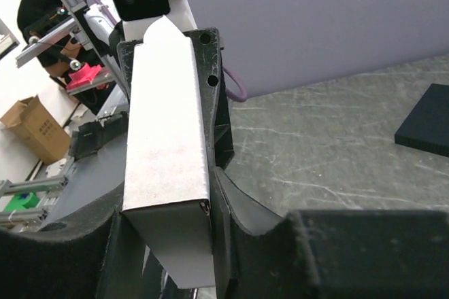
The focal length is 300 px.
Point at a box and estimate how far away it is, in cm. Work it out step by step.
Pixel: (28, 119)
Edges: (14, 104), (64, 154)
Size in the image = sqrt((64 - 14)^2 + (154 - 104)^2) = 71 px
Real size: about 62.7 cm
Depth = focal length * real size / size in the image = 300 * 62.7 / 71 = 264.9 cm
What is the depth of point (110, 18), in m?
0.453
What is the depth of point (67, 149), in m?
2.906
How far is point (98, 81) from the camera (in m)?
1.459
